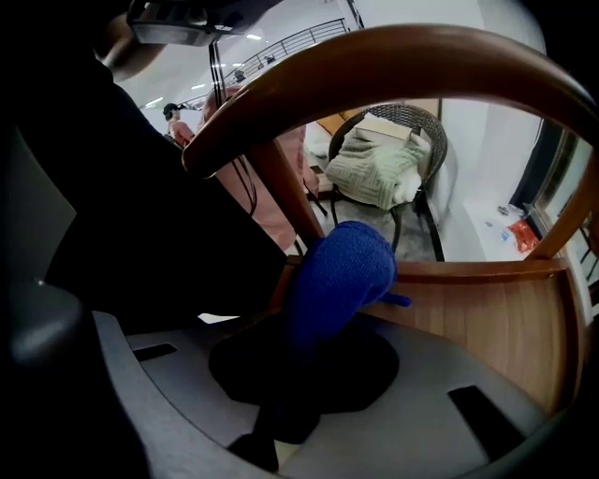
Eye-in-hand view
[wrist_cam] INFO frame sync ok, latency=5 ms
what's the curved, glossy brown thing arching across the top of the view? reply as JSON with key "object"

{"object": "curved wooden chair rail"}

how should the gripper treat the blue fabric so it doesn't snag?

Keep a gentle but firm hold on it and move slowly so it doesn't catch on the wooden frame.

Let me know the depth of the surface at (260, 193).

~439 mm.

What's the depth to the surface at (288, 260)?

~139 mm.

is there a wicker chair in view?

Yes, there's a dark wicker chair in the background.

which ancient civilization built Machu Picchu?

The Inca built Machu Picchu in the 15th century.

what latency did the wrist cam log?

5 ms

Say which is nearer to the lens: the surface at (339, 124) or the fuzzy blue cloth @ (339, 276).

The fuzzy blue cloth @ (339, 276).

